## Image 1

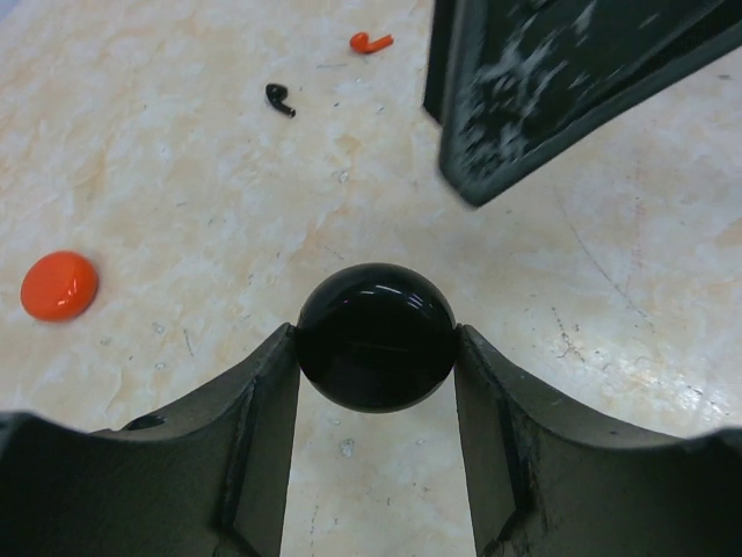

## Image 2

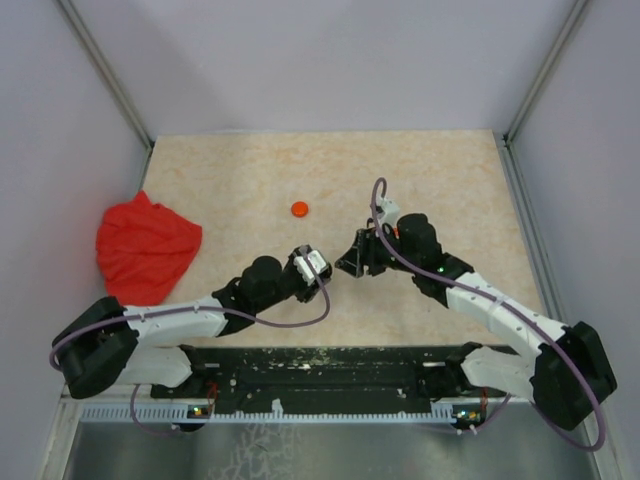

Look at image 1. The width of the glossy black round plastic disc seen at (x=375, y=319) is 4.8 centimetres.
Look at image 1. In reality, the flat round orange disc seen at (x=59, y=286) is 4.9 centimetres wide.
